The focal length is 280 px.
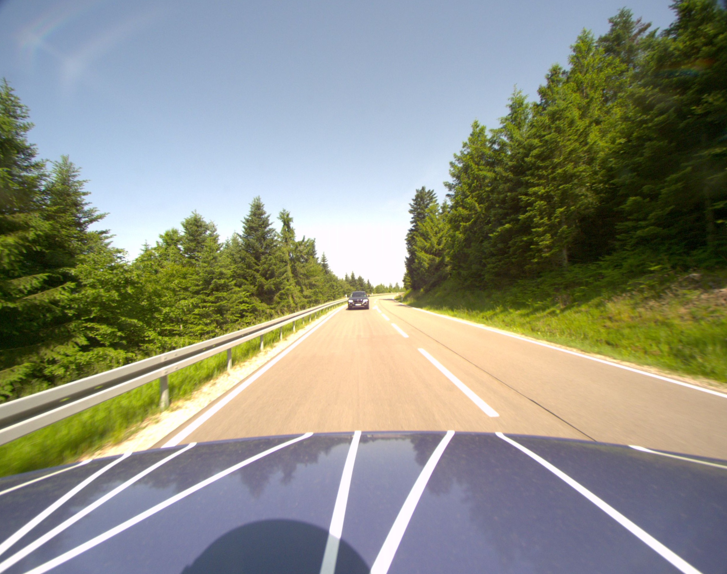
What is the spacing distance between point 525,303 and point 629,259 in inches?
164

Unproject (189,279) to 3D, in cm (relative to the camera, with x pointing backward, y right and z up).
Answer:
(-1881, -1209, 50)

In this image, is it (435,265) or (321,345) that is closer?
(321,345)

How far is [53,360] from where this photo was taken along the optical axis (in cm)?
822

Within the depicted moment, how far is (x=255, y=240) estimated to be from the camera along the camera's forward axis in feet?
94.1

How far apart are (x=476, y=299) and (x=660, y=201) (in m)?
10.7

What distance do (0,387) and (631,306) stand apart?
702 inches

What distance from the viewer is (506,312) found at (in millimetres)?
14684

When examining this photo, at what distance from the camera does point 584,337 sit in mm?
8953

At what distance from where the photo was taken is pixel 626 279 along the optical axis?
10127mm

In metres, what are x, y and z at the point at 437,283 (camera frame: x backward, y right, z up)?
(-36.01, 9.49, 0.36)

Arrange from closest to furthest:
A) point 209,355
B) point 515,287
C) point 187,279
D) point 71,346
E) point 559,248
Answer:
point 209,355, point 71,346, point 559,248, point 515,287, point 187,279

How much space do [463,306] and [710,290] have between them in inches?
512

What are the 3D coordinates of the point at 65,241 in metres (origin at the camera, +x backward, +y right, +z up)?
(-11.22, -12.44, 1.87)

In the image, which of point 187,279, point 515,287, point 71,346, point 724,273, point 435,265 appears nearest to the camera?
point 724,273

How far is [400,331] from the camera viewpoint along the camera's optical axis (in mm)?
11021

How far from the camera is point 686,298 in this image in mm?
7661

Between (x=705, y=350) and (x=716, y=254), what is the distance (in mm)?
6121

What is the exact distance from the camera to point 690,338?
6.60 meters

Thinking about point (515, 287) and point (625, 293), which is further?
point (515, 287)

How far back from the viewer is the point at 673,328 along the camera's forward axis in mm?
7161

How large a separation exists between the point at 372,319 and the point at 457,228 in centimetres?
1144

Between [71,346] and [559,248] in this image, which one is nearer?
[71,346]
